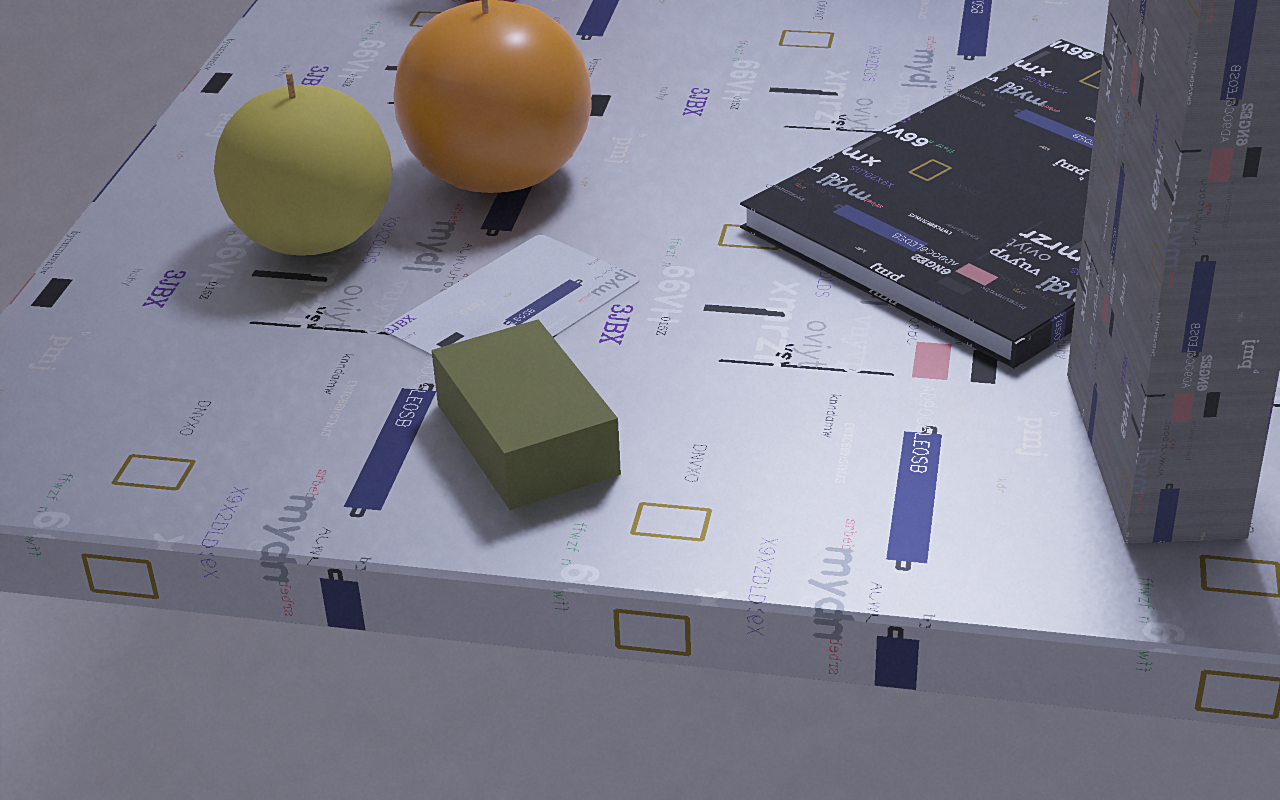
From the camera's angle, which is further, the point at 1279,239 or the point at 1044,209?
the point at 1044,209

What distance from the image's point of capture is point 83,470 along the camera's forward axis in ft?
2.21

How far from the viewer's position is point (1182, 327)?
574 mm

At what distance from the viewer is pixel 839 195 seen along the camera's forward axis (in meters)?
0.78

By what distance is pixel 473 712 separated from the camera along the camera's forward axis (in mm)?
1610

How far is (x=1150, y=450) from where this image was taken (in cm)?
60.0

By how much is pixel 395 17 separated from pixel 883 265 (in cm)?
33.0

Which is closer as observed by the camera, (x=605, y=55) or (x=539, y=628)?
(x=539, y=628)

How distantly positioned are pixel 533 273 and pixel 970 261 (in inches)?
6.52

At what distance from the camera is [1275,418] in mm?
673

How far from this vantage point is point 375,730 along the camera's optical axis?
1598mm

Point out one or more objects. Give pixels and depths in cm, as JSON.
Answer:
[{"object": "block", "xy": [526, 413], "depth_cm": 65.0}, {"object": "card", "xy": [515, 295], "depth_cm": 75.0}]

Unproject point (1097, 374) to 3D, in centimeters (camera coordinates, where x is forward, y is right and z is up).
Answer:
(64.9, 15.0, 0.8)

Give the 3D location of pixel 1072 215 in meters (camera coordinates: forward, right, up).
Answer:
(0.762, 0.166, 0.071)

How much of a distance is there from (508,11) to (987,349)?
23.5 cm

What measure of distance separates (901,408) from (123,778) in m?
1.05

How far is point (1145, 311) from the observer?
0.58 m

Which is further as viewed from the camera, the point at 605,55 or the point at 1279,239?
the point at 605,55
